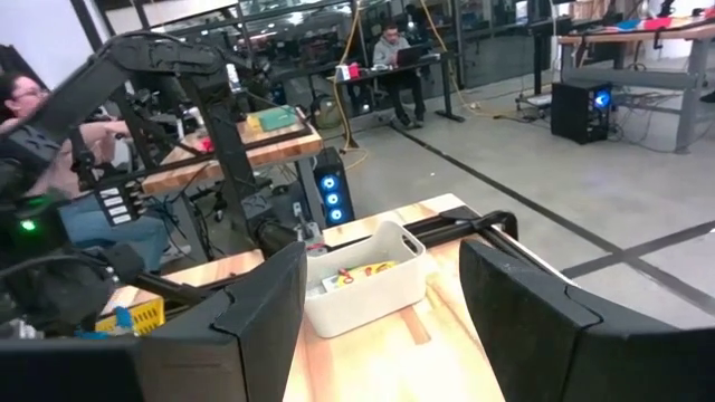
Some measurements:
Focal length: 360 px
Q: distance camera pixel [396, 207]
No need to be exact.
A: 2.7 meters
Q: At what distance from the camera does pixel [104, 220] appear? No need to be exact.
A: 1.7 meters
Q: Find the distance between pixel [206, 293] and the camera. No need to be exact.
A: 0.6 meters
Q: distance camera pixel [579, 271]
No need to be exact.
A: 1.7 meters
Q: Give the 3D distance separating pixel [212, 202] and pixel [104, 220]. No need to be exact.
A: 1.2 meters
